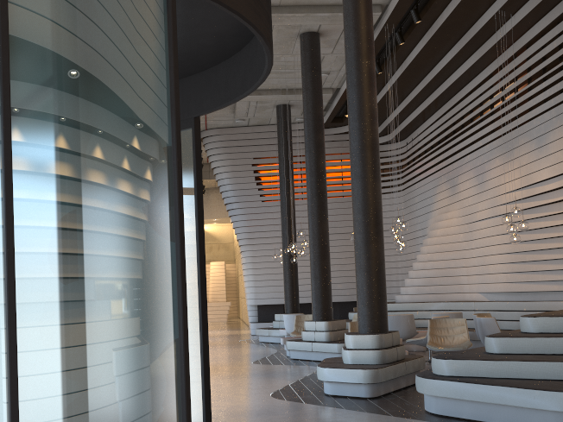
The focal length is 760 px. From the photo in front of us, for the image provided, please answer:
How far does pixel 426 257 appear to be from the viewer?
1701cm

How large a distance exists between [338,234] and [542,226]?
31.5 feet

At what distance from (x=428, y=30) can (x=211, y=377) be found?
744 cm

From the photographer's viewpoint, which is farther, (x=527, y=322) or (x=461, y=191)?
(x=461, y=191)

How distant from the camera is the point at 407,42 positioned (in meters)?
14.9

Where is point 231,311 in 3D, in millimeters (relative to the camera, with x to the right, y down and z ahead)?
(-2676, 5397, 40713)

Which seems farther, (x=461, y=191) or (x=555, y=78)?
(x=461, y=191)

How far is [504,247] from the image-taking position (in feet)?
46.5

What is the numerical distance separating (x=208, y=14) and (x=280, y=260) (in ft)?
55.5

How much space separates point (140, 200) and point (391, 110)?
17.6 meters

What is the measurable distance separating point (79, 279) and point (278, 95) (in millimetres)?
16392

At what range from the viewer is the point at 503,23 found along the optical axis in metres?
13.0

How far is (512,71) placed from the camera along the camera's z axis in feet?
45.6

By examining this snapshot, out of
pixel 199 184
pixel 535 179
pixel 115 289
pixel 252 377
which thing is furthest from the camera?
pixel 535 179

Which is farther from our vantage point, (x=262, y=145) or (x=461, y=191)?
(x=262, y=145)

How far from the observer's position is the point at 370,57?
9.66 meters

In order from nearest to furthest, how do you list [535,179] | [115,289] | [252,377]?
[115,289] → [252,377] → [535,179]

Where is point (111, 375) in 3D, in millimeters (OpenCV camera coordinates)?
(-568, 552, 2513)

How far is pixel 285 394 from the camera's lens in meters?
9.30

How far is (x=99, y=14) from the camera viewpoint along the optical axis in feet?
8.67

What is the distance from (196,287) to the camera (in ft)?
16.4

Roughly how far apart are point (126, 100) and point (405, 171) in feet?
63.6

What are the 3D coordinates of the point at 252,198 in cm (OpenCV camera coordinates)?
(-85, -35, 2245)
